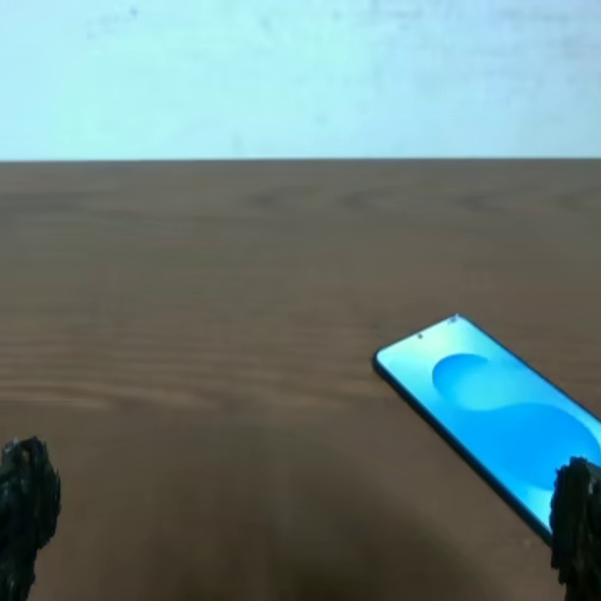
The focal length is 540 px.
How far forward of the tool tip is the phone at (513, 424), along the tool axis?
Approx. 156 millimeters.

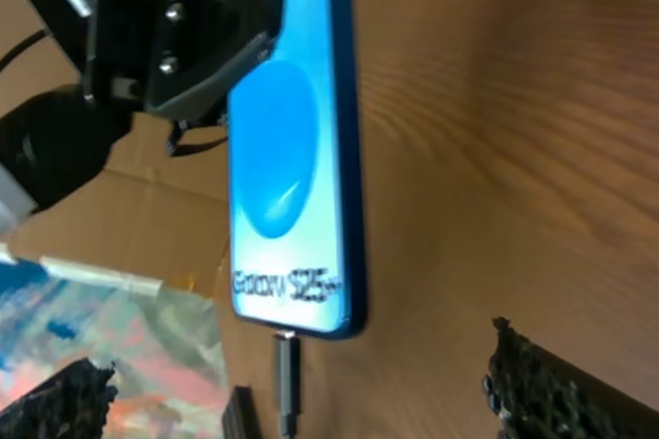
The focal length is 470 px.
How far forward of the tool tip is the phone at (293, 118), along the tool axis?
Approx. 58 millimeters.

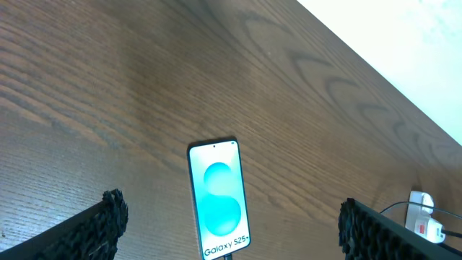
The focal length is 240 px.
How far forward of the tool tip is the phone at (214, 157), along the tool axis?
Approx. 202 millimeters.

